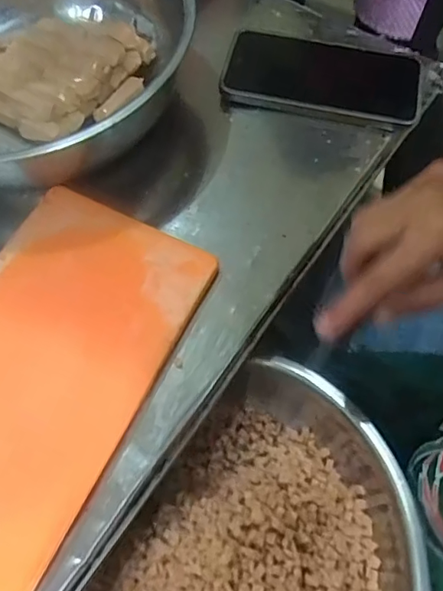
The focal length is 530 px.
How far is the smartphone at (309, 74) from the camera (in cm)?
45.9
